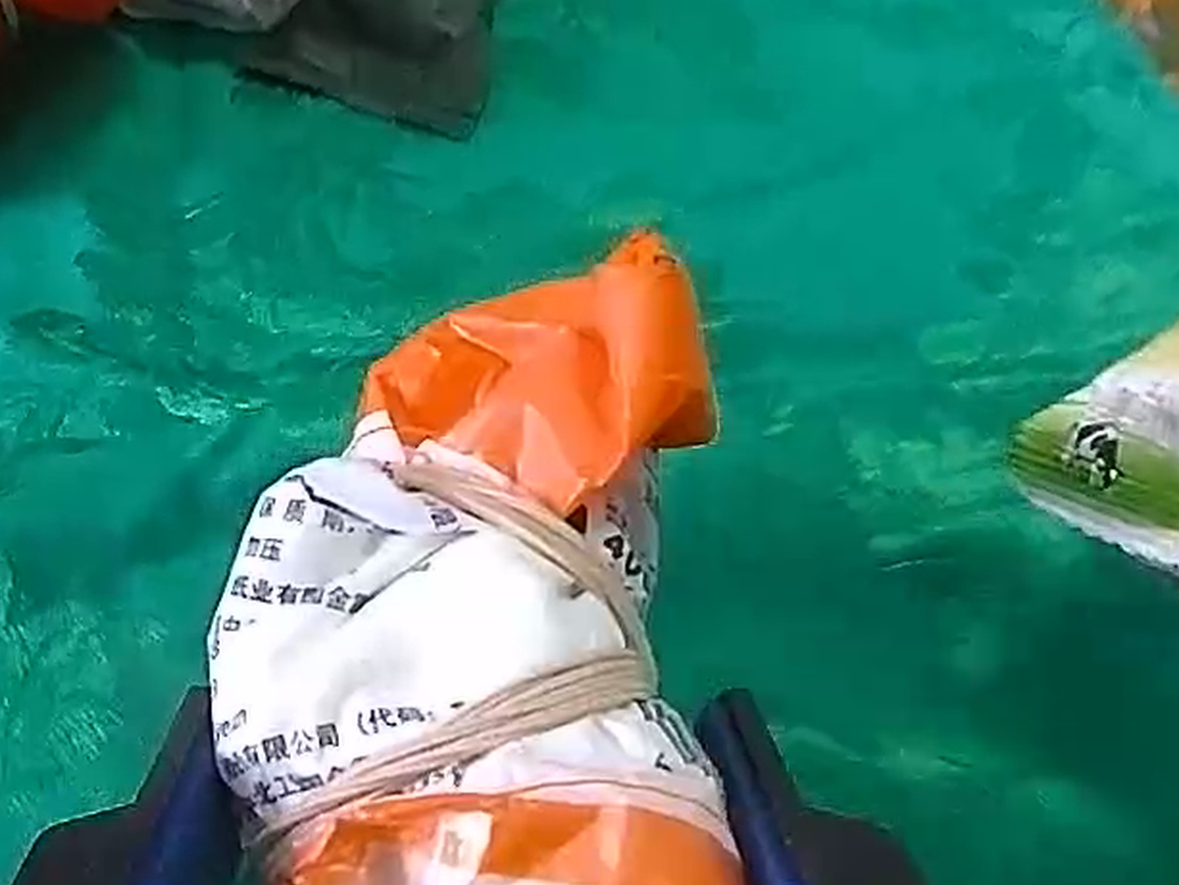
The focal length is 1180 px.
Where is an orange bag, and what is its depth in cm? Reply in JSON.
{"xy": [481, 818], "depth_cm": 9.4}
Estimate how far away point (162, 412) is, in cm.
18.1
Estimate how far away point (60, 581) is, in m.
0.158
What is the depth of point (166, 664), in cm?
15.3
